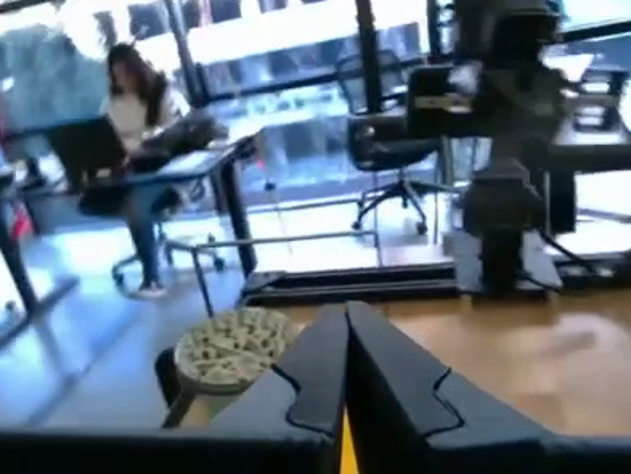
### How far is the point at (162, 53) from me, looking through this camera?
3.08 m

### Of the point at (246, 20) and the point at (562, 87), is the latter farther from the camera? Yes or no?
no

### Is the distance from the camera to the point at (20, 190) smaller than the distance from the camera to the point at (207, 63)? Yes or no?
yes

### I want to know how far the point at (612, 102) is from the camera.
0.47 m

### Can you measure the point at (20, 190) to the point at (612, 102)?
2.21 m

